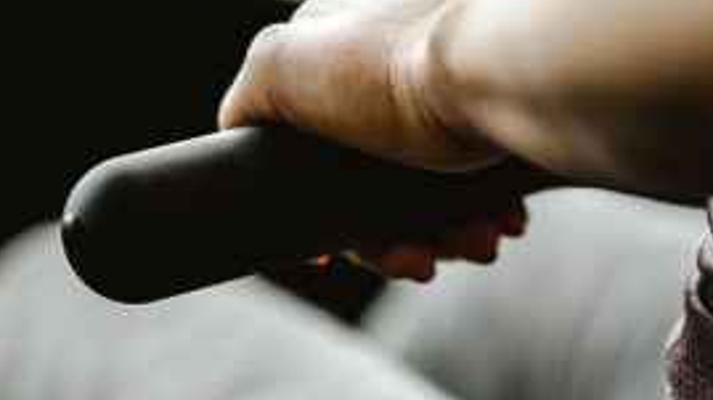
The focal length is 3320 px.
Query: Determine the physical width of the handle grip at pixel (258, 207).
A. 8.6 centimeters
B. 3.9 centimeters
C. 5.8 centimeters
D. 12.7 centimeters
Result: B
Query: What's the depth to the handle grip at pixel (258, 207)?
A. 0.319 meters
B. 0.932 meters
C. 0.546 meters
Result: B
